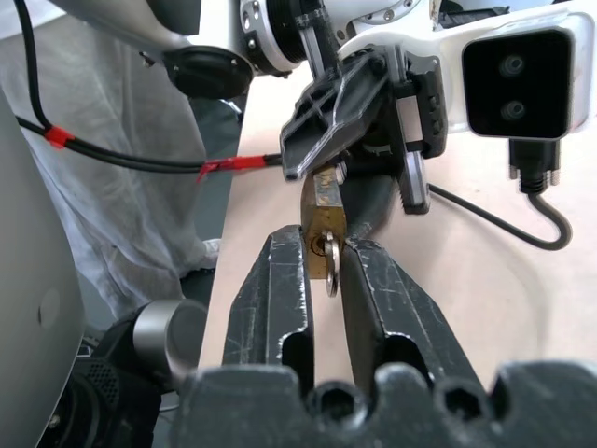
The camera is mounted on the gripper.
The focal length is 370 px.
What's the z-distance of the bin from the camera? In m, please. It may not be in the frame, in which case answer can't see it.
can't see it
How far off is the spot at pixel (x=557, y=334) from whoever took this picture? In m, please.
0.222 meters
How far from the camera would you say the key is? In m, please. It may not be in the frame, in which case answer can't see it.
0.092 meters
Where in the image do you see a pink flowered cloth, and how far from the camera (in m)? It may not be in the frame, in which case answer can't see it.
can't see it
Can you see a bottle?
no
